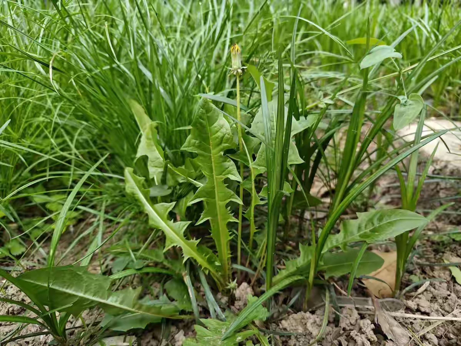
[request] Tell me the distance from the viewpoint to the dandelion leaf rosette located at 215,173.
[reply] about 15.4 inches
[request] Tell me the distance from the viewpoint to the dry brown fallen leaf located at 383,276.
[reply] about 17.0 inches
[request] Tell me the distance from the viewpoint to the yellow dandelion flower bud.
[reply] about 14.1 inches
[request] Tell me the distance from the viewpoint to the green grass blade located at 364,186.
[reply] about 13.7 inches
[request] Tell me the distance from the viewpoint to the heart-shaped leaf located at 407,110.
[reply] about 13.5 inches
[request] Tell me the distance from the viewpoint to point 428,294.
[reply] about 16.3 inches
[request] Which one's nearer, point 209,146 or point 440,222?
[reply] point 209,146
